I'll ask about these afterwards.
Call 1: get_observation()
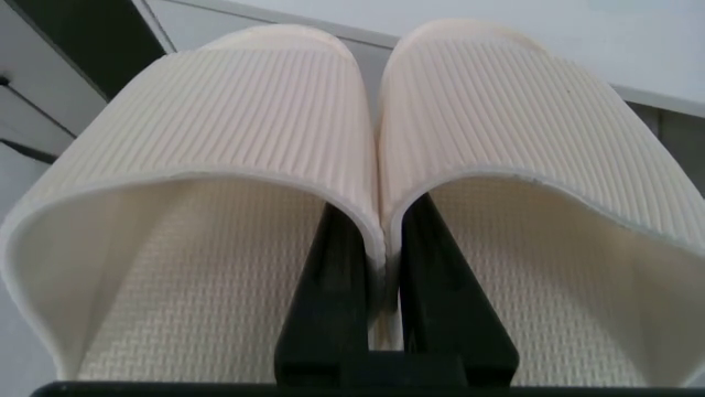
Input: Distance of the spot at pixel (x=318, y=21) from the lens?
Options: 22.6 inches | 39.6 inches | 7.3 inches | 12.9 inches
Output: 12.9 inches
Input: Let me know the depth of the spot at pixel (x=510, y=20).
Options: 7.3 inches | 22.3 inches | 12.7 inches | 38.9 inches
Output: 12.7 inches
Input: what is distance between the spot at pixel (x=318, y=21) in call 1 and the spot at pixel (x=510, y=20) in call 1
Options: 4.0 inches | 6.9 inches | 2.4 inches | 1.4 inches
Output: 6.9 inches
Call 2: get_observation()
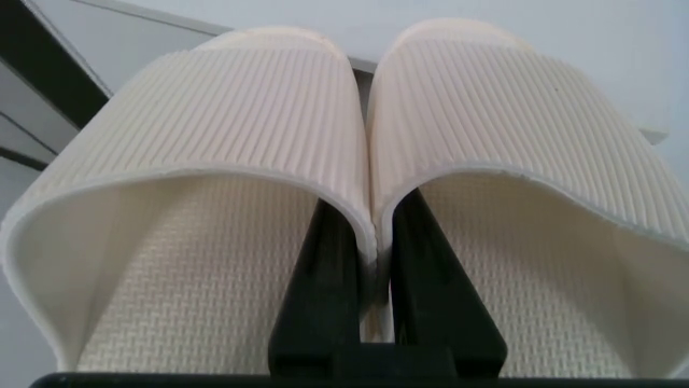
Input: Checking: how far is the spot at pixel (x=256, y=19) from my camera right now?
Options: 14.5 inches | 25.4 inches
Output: 14.5 inches
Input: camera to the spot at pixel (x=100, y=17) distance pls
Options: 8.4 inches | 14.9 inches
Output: 14.9 inches
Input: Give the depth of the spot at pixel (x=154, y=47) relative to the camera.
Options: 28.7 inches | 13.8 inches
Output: 13.8 inches
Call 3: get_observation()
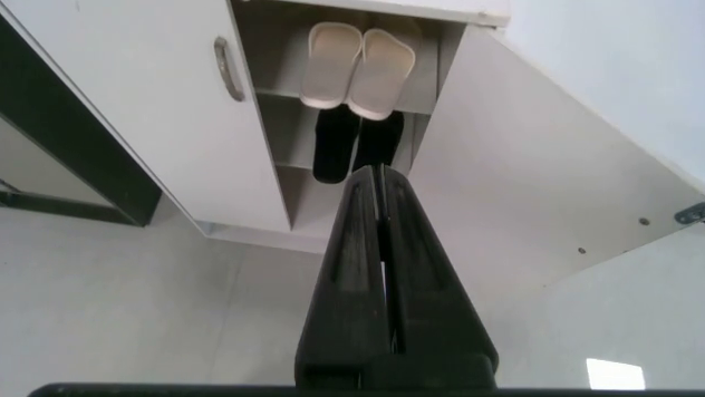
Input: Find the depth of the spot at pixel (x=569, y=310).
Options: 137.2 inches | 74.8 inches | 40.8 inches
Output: 40.8 inches
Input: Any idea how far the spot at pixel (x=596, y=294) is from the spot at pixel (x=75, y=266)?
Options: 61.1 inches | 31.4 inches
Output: 61.1 inches
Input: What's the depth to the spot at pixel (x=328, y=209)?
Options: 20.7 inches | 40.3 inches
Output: 40.3 inches
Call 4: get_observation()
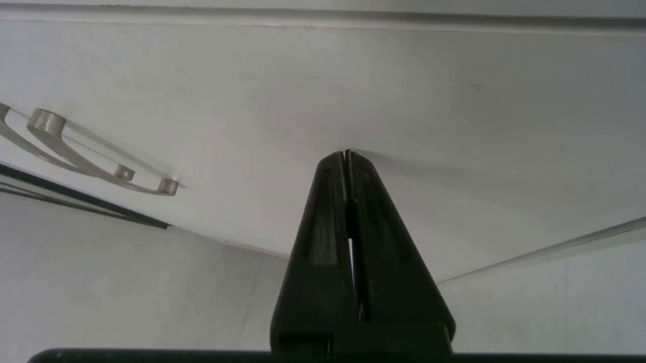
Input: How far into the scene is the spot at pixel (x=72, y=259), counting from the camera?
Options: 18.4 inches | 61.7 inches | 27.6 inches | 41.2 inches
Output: 41.2 inches
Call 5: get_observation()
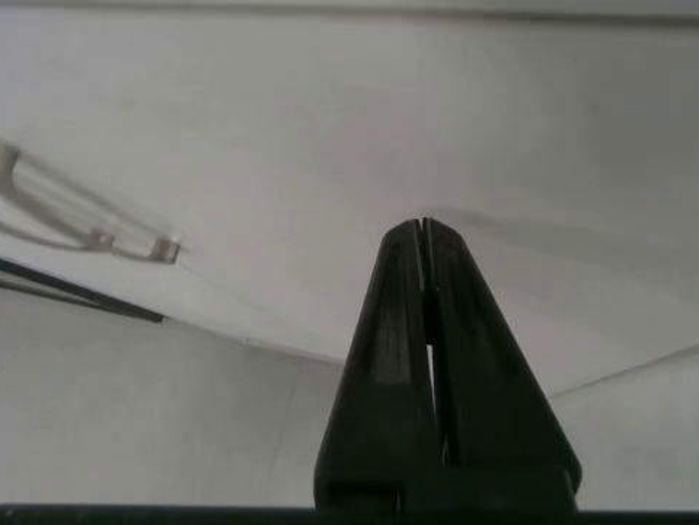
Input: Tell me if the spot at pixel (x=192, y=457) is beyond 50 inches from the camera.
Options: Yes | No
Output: No
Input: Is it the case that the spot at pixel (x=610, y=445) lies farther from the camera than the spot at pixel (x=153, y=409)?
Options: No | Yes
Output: No
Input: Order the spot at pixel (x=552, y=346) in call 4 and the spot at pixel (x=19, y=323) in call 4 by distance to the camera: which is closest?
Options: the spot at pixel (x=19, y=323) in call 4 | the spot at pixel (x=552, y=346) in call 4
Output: the spot at pixel (x=552, y=346) in call 4
